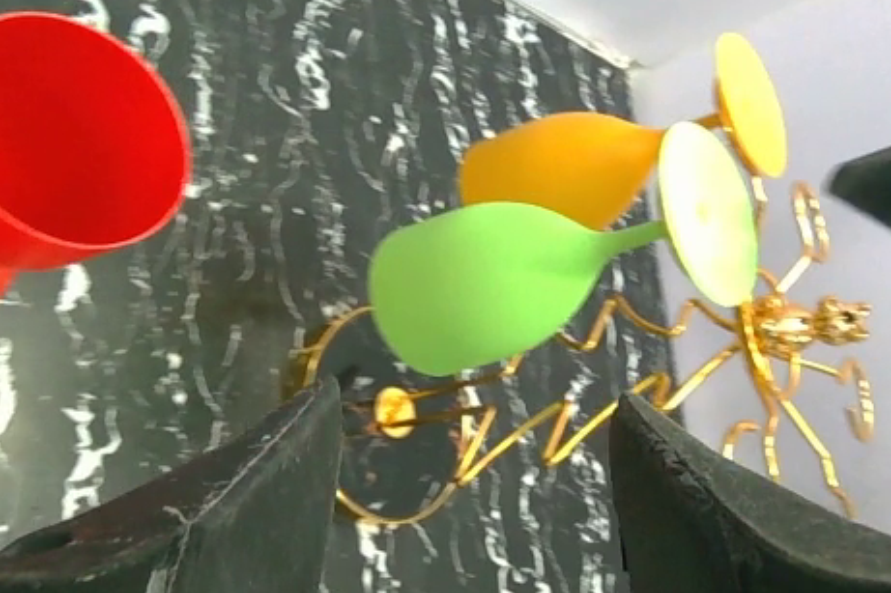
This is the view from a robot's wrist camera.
Would a robot that believes the red cup is further left than the disc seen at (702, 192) in this view be mistaken?
a) no
b) yes
-> a
To avoid crossing, the arm entering from the image's right edge should take which object, the red cup or the disc?
a) the disc
b) the red cup
-> a
